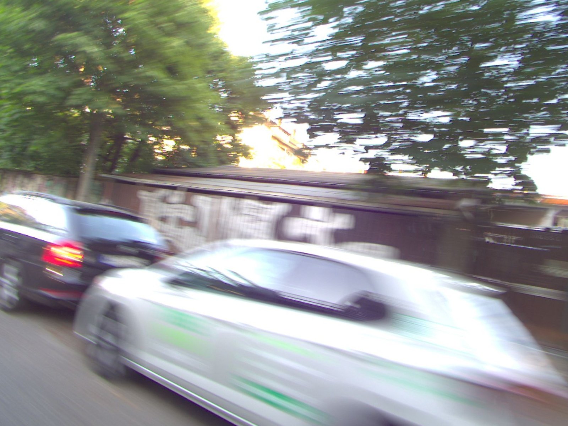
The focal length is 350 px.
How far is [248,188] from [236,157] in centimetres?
929

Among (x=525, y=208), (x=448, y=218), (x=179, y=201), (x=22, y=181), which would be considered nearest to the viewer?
(x=448, y=218)

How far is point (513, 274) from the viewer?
5.23 metres

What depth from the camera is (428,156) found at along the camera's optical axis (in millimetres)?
4148

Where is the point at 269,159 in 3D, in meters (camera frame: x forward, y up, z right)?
(50.21, 7.34, -2.04)

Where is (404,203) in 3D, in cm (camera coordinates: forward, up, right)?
(669, 17, 235)

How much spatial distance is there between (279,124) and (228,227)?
483 centimetres

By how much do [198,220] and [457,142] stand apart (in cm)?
673

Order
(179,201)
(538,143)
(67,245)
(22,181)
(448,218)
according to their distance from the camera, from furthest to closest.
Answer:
(22,181) > (179,201) > (448,218) > (67,245) > (538,143)

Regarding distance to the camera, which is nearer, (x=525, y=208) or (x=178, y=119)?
(x=525, y=208)

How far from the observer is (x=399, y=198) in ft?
24.7

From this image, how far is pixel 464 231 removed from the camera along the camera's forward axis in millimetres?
4914

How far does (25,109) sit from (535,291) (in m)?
13.1

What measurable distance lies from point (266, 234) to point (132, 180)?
5.36 metres

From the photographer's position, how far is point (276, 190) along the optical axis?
850 centimetres

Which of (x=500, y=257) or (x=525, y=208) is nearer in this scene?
(x=500, y=257)

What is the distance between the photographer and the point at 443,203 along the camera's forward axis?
678 centimetres

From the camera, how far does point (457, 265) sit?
481 cm

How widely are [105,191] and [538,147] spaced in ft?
37.9

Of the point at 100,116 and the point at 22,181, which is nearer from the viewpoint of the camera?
the point at 100,116

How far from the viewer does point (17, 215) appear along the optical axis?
16.4 ft

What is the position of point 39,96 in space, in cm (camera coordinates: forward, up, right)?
(772, 235, -513)

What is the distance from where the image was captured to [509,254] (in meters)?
5.29
